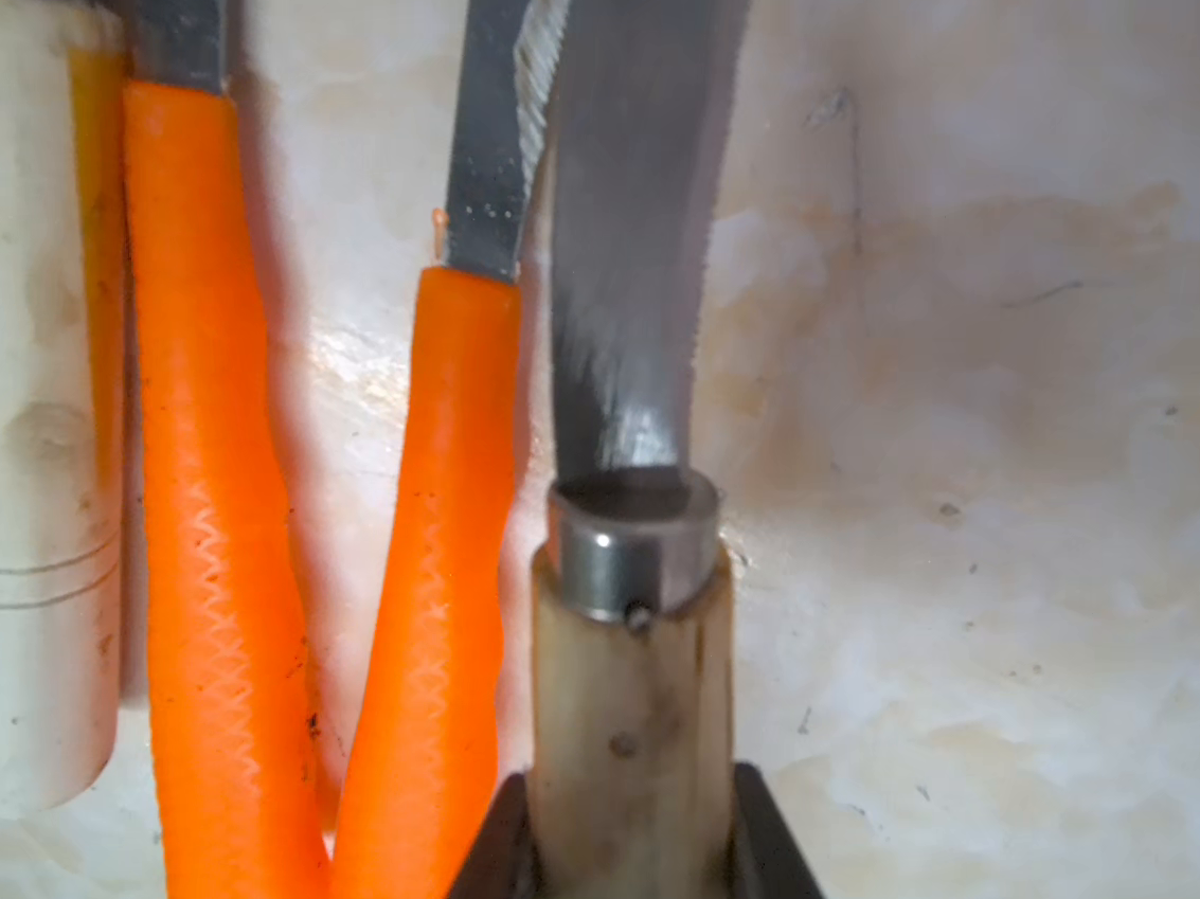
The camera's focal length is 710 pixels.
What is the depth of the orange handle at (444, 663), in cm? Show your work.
True size ≈ 2.2 cm
Opposite edges: (372, 653), (497, 672)
Size in the image = √((497 - 372)² + (672 - 653)²) = 126 px
Depth = focal length · true size / size in the image = 710 · 2.2 / 126 = 12.4 cm
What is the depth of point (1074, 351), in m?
0.11
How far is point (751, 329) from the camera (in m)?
0.11
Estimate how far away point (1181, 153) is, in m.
0.10
